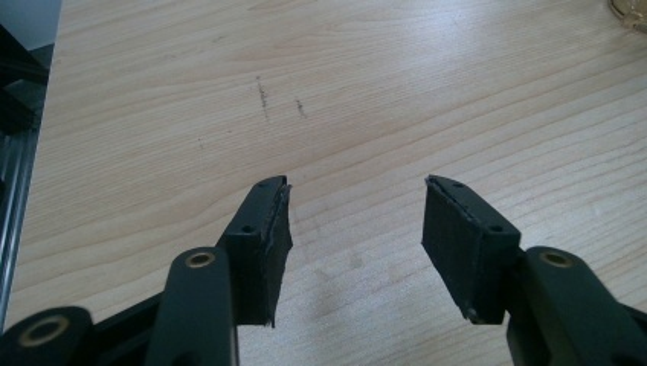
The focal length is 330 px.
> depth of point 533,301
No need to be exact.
I'd estimate 0.06 metres.
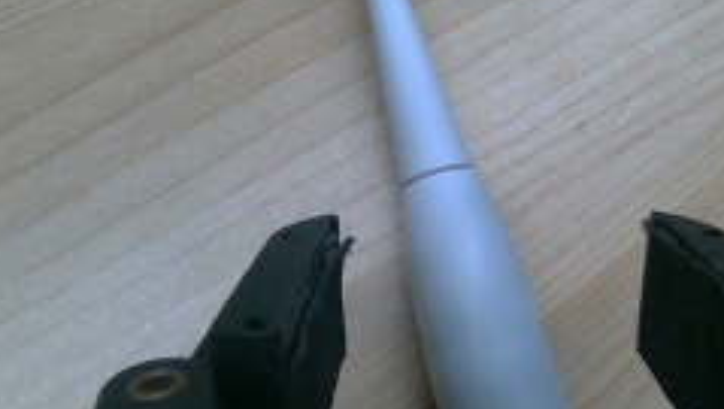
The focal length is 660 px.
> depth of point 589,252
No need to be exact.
I'd estimate 0.15 metres.
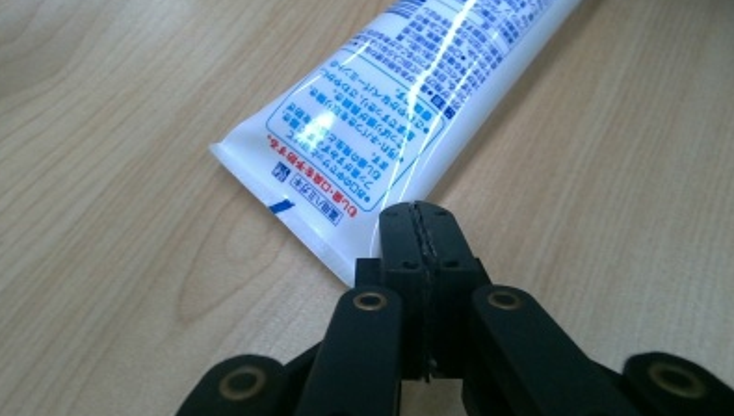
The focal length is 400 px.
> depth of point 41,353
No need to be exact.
I'd estimate 0.10 metres.
